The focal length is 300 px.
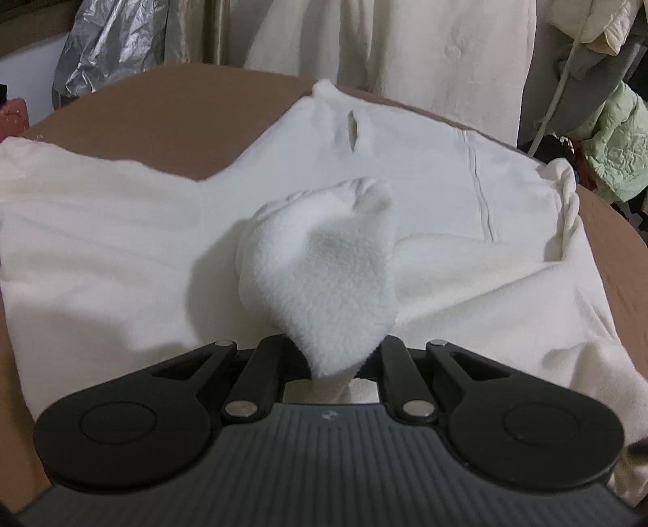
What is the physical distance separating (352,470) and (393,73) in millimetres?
767

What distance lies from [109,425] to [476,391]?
0.088 metres

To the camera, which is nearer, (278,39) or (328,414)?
(328,414)

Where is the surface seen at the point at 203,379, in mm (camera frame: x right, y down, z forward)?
(-33, 30, 72)

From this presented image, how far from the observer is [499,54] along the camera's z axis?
558 mm

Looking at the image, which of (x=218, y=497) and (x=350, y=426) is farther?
(x=350, y=426)

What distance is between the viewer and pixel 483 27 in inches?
20.56

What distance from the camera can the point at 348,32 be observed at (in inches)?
23.69

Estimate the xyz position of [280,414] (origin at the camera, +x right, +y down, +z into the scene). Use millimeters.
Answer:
(-11, 34, 62)

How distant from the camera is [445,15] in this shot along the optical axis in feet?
1.716

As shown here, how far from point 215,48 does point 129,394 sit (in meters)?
1.308

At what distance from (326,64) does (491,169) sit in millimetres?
532

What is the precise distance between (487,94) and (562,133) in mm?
376

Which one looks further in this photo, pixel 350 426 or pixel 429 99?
pixel 429 99

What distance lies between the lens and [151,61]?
0.765 meters

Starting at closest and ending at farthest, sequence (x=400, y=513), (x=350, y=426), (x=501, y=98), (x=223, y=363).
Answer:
(x=400, y=513)
(x=350, y=426)
(x=223, y=363)
(x=501, y=98)

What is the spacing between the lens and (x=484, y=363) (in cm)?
7.9

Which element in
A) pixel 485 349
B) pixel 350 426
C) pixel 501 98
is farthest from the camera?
pixel 501 98

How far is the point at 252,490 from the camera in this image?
4.1cm

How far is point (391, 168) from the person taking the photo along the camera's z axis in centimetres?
33.5

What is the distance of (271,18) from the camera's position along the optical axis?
2.088ft

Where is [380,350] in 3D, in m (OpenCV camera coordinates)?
(0.017, 0.029, 0.098)

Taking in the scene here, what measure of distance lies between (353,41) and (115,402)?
0.818 m
